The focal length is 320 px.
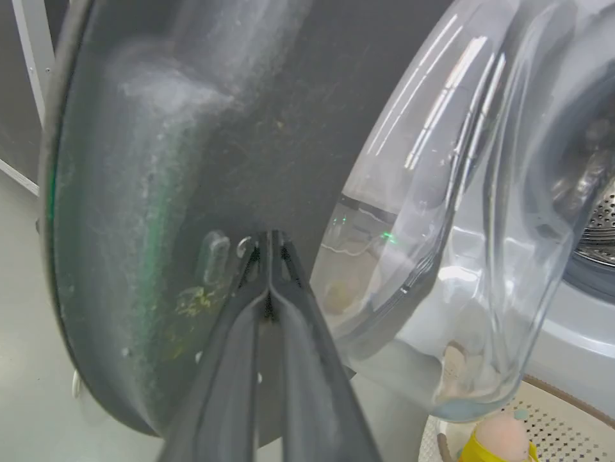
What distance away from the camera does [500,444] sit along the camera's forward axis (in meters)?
0.45

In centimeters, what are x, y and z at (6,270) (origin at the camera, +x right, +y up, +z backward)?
(-73.0, -9.8, -67.7)

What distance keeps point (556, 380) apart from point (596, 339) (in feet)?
0.32

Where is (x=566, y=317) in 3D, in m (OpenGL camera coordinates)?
(0.387, -0.130, -0.494)

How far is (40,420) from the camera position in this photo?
0.48 metres

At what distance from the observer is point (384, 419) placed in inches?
22.95

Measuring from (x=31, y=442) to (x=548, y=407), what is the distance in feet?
2.75

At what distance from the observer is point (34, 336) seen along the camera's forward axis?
0.59m

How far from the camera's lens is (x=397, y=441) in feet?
1.82

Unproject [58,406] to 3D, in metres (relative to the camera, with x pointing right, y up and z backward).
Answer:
(-0.440, -0.313, -0.506)

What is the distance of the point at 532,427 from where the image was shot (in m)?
0.55

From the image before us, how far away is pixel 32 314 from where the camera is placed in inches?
24.20

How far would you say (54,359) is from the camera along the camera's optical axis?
22.09 inches

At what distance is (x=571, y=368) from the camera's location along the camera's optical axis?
0.51 meters
